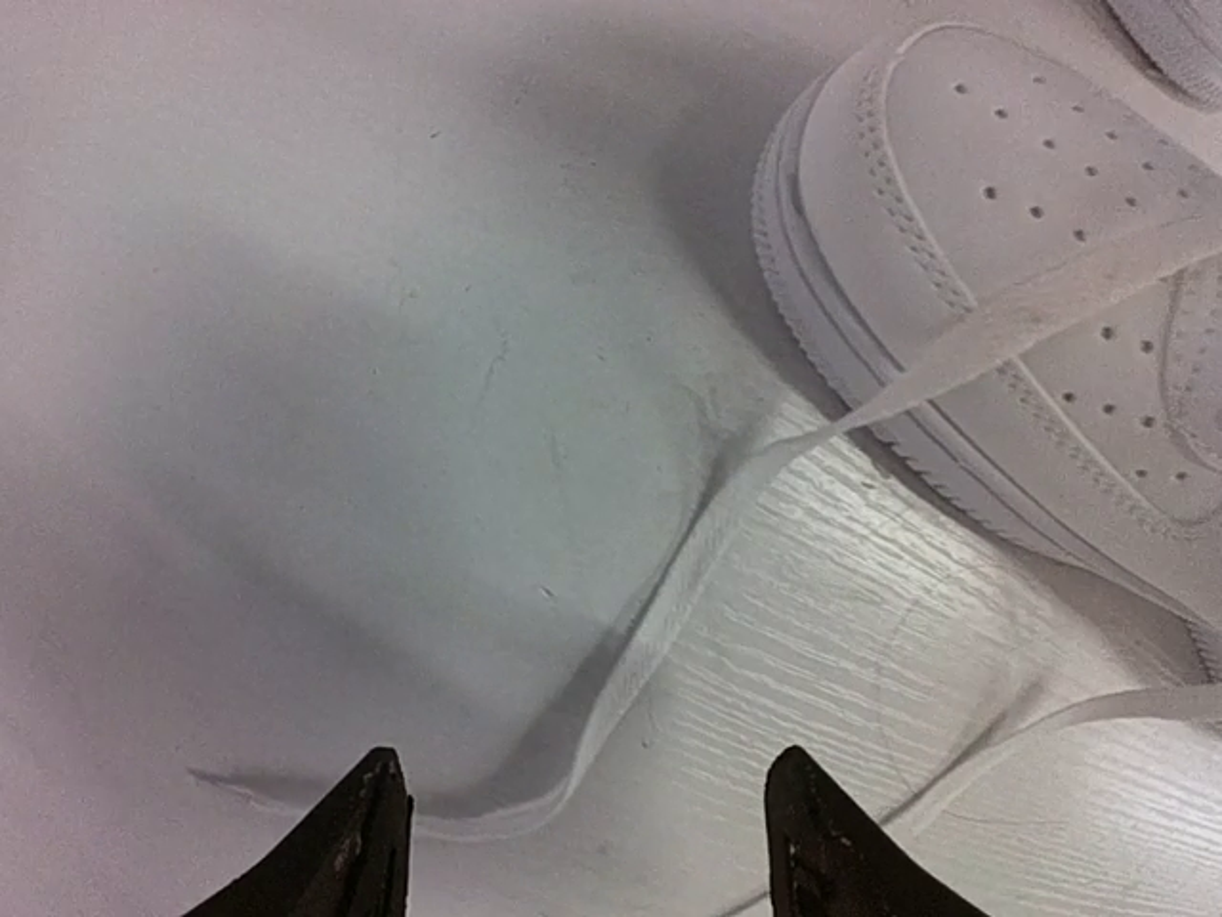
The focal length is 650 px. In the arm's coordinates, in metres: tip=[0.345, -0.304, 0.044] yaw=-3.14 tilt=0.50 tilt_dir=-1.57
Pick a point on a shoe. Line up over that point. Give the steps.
Shoe: at (951, 170)
Going straight down, the gripper lands at: (597, 694)
Error right in the image ≈ 0.054 m
Error up in the image ≈ 0.091 m
Image right, in the arm's axes = (cos(yaw), sin(yaw)) = (cos(-3.14), sin(-3.14)) = (-1.000, -0.002)
Image up, in the arm's axes = (-sin(yaw), cos(yaw)) = (0.002, -1.000)
Move = error right × image right + error up × image up = 0.054 × (-1.000, -0.002) + 0.091 × (0.002, -1.000) = (-0.054, -0.091) m
New position = tip + move = (0.345, -0.304) + (-0.054, -0.091) = (0.291, -0.395) m
Distance to move = √((-0.054)² + (-0.091)²) = 0.106 m
Lined up before moving (within 0.02 m)? 0.106 ≥ 0.02, so no
